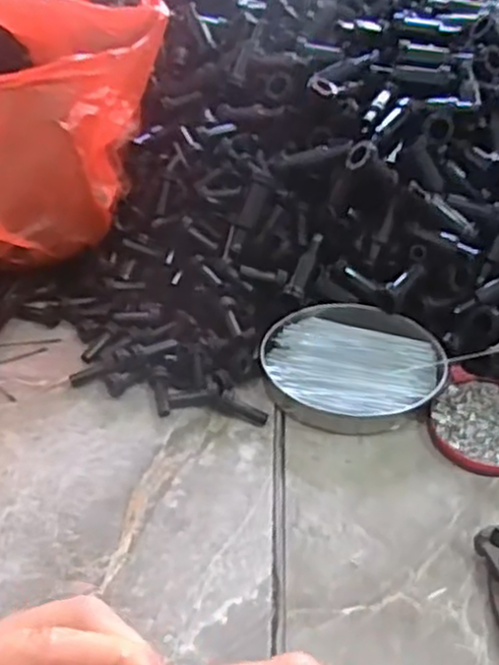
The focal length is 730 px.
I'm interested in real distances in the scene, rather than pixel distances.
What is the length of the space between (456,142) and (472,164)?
2.7 centimetres

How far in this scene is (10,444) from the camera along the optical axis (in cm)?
51.8

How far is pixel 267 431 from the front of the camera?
1.774ft

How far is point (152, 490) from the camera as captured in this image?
497 millimetres

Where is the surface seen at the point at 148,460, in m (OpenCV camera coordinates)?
(-0.074, 0.094, 0.517)

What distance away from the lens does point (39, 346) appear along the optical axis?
586 mm

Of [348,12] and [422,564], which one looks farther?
[348,12]

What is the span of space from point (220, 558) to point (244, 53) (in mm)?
458

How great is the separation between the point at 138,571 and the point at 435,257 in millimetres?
334

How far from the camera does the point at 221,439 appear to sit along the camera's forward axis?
53.4 cm

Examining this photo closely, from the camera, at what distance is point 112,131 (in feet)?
2.063

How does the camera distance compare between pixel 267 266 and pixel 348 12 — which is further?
pixel 348 12

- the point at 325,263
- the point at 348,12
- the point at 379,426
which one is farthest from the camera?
the point at 348,12

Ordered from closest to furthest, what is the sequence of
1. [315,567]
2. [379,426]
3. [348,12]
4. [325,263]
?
[315,567] → [379,426] → [325,263] → [348,12]

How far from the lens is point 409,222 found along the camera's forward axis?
617 millimetres

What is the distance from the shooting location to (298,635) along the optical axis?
432mm

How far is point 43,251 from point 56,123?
0.102 meters

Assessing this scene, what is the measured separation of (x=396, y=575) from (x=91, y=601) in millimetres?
296

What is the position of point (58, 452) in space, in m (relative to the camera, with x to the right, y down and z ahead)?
(-0.140, 0.088, 0.516)

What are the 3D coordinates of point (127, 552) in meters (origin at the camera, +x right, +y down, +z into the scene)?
(-0.081, 0.146, 0.464)

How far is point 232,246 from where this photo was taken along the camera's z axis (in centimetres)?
60.8

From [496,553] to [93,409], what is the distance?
0.983ft
